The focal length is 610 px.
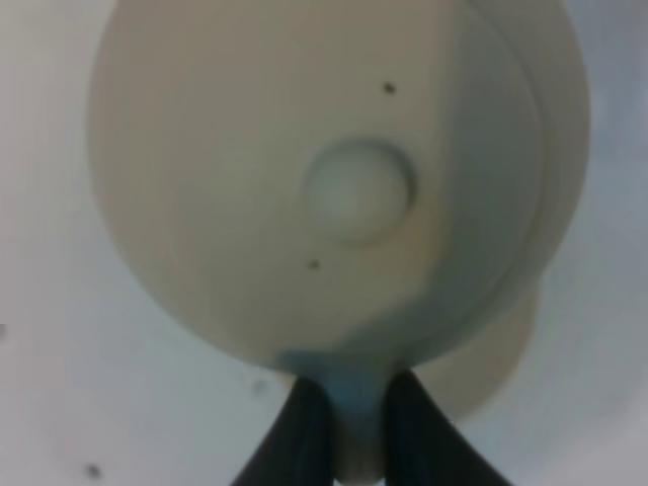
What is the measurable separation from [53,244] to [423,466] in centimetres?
17.0

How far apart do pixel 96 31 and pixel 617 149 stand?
0.654 feet

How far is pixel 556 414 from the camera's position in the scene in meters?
0.277

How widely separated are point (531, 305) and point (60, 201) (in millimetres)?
185

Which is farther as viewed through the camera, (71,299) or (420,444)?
(71,299)

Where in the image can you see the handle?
(354, 419)

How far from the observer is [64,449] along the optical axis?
236mm

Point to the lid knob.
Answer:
[359, 191]

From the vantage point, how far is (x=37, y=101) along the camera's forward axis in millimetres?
200

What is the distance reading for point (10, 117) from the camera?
0.656ft

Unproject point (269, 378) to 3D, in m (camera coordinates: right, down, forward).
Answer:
(-0.022, 0.053, 0.243)

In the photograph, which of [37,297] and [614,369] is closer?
[37,297]

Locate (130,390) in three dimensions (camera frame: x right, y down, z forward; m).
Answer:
(-0.074, 0.055, 0.234)

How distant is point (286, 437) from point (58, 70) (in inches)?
6.14

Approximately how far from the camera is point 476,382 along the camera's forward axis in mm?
258

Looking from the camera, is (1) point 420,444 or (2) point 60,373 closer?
(1) point 420,444

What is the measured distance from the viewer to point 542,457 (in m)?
0.283

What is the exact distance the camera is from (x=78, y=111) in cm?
20.1

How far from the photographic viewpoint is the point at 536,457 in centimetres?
28.2
